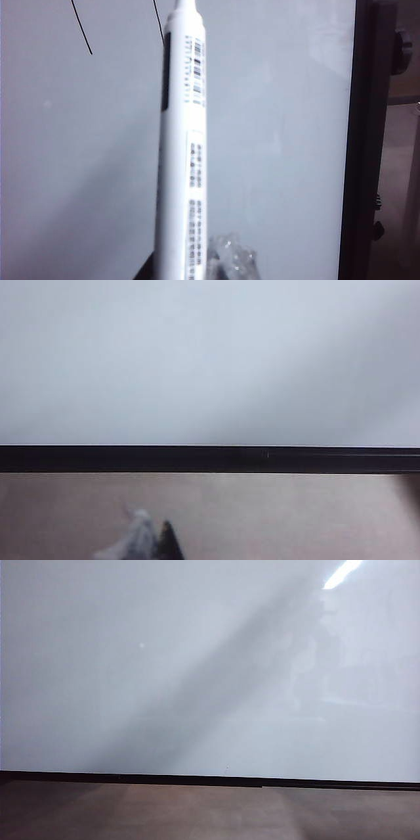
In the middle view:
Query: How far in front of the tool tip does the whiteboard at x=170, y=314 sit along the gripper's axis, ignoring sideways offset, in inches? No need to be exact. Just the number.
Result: 12
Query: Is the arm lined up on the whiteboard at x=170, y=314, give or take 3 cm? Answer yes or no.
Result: No.
